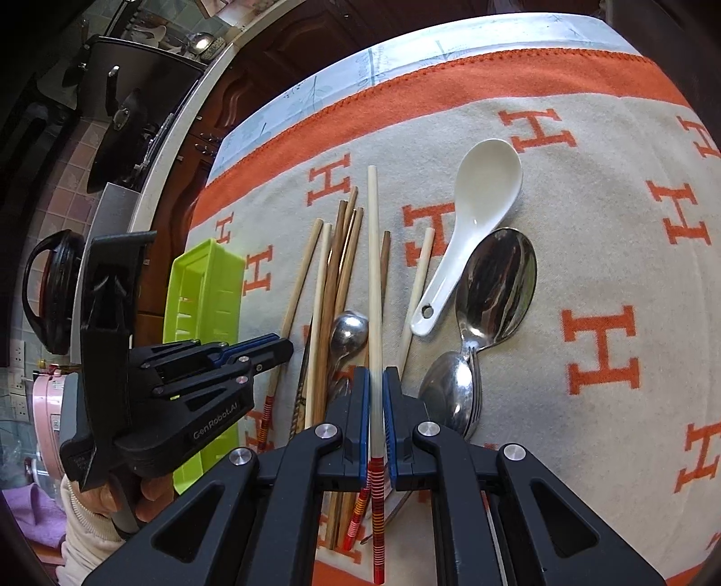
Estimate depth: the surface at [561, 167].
0.127 meters, roughly.
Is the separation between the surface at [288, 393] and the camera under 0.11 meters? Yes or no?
No
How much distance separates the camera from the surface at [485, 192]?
Looks like 0.144 meters.
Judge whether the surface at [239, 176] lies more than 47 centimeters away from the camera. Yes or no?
No
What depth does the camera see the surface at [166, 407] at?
About 0.100 meters.
